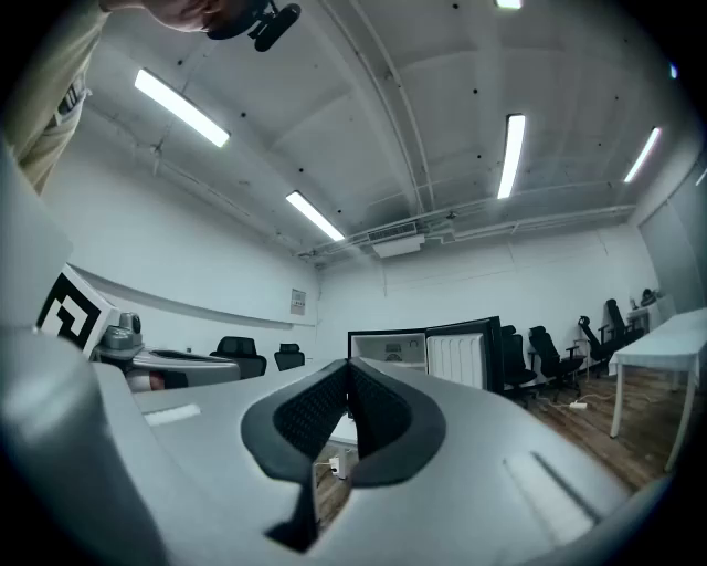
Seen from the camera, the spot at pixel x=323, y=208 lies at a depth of 2.98 metres.
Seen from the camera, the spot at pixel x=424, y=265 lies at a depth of 3.28 metres.
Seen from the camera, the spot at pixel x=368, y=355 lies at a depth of 1.01 metres.
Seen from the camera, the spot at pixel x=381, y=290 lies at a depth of 3.63 metres.
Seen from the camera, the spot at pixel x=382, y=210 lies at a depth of 3.09 metres.
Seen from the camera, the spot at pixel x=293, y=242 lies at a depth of 3.57 metres.
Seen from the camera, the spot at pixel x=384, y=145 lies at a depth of 1.80 metres.
